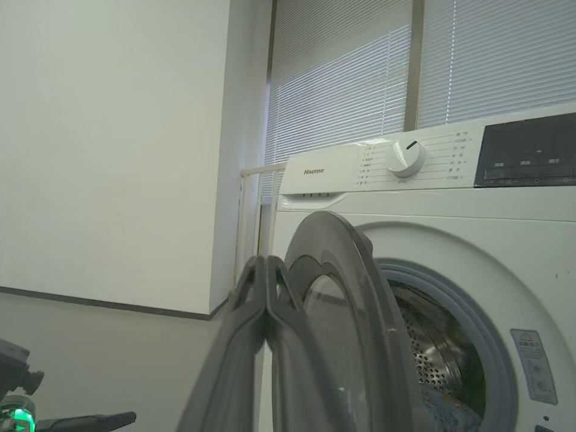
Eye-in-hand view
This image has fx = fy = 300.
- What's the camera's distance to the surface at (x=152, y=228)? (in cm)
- Around 158.9 cm
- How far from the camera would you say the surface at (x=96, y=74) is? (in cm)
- Around 155.4 cm
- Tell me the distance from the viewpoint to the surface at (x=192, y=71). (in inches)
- Around 60.2 in
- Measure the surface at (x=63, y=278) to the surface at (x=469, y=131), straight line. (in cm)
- Around 200.3 cm
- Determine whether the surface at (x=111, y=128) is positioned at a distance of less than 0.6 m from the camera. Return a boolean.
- False
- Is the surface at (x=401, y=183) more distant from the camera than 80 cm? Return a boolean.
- False
